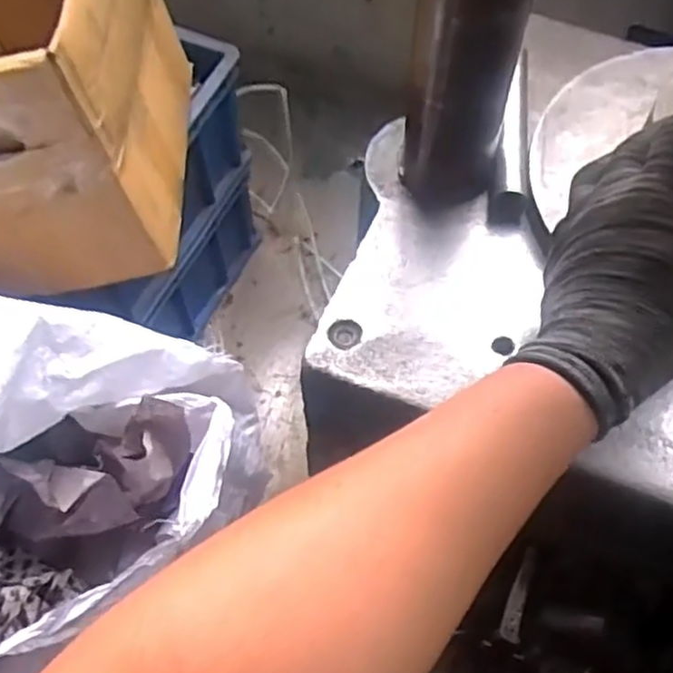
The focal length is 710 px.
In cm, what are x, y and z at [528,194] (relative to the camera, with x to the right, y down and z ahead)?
(13.1, -9.2, 49.9)

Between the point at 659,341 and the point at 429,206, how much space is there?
0.234 metres

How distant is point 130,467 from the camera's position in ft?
1.929

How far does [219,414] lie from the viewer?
56.7cm

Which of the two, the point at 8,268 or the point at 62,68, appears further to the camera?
the point at 8,268

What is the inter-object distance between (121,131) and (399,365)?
0.301m

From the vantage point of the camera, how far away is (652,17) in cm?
95.7

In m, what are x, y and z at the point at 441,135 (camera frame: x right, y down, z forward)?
(0.071, -0.129, 0.499)

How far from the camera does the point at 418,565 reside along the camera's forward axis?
26.6 cm

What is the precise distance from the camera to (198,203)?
0.867 metres

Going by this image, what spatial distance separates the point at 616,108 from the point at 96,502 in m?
0.518

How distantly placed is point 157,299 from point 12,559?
361mm

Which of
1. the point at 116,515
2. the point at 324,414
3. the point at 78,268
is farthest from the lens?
the point at 78,268

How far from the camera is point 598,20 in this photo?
98.5 cm

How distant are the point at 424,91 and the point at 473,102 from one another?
3.5 centimetres

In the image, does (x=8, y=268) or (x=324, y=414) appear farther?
(x=8, y=268)

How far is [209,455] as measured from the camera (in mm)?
544

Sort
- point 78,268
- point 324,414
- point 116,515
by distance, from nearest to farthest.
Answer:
point 324,414
point 116,515
point 78,268

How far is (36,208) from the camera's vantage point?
0.600 meters

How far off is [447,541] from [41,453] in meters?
0.437

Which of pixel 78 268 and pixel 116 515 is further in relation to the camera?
pixel 78 268

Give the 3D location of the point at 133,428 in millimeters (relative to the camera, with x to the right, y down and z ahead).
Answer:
(-162, 77, 573)

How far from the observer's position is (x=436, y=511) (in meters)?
0.277
